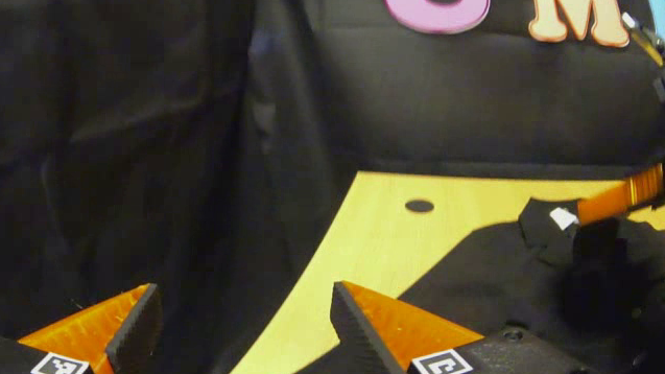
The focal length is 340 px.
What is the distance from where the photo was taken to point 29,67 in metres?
0.18

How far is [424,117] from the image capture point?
78.8cm

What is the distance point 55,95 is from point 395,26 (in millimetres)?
731

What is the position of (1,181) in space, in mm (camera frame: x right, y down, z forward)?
(-274, 11, 176)

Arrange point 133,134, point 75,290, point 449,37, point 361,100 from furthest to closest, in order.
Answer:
point 361,100 > point 449,37 > point 133,134 > point 75,290

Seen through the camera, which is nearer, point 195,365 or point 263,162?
point 195,365

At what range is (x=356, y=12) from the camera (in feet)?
2.35

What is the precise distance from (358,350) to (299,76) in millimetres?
814

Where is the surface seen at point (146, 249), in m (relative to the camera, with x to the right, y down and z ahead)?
(-0.244, 0.107, 0.394)

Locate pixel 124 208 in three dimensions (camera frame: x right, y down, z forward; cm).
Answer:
(-24.9, 3.9, 34.7)

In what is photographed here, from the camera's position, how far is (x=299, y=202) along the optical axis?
97.6 cm

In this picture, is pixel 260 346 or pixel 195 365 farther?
pixel 195 365

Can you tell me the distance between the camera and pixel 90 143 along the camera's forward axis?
28.1cm

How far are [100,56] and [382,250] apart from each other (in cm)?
45.0

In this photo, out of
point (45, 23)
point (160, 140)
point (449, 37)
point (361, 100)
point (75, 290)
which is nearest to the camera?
point (45, 23)

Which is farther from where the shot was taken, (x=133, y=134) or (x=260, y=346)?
(x=133, y=134)

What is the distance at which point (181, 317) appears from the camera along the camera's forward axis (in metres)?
0.50

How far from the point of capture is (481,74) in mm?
698

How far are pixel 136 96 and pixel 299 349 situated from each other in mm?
383

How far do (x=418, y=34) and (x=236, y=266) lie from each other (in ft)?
2.55

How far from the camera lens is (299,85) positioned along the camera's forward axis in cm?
82.6

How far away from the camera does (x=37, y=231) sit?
0.717ft

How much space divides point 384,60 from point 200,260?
2.159ft
